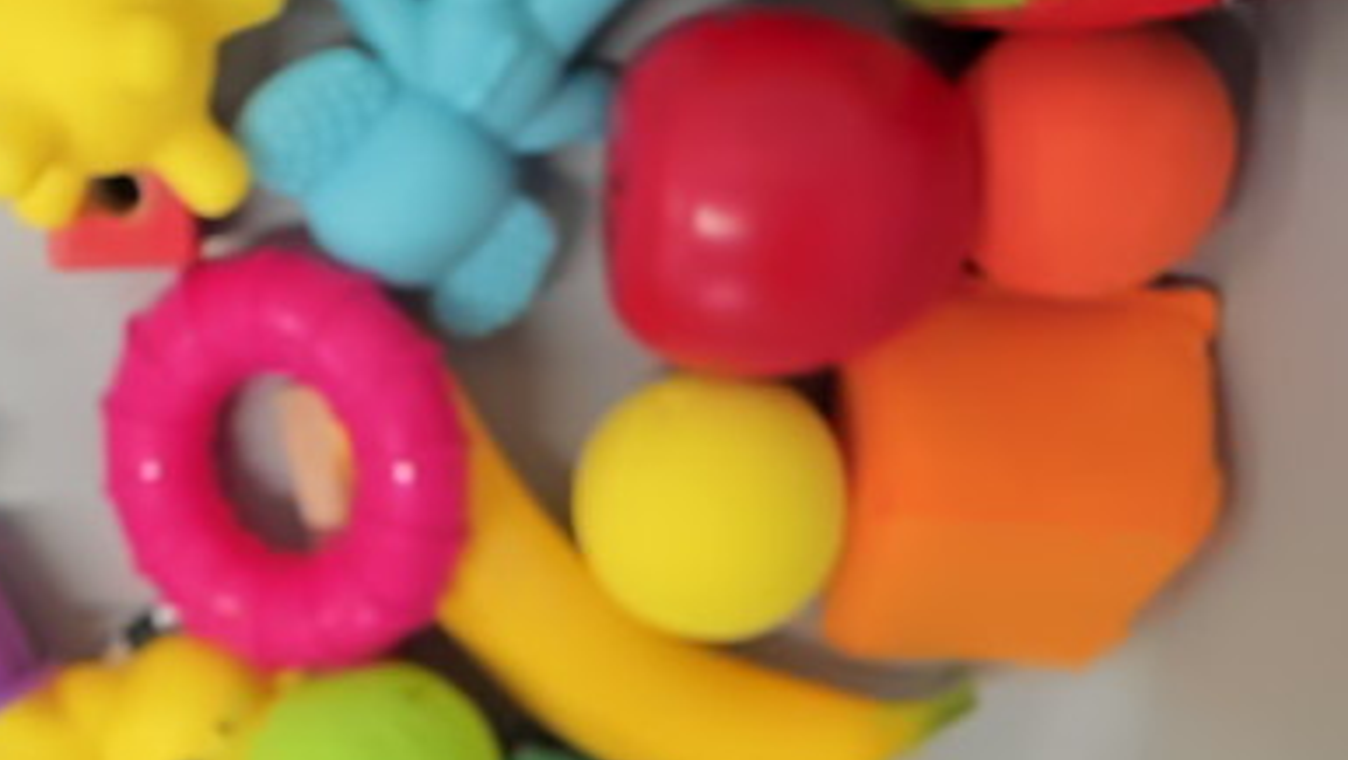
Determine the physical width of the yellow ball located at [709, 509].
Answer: 6.0 cm
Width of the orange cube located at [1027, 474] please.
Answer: 8.3 cm
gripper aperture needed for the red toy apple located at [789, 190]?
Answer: 7.7 cm
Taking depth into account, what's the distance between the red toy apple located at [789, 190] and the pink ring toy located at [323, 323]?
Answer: 9.9 cm
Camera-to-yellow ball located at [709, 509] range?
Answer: 38.7 cm
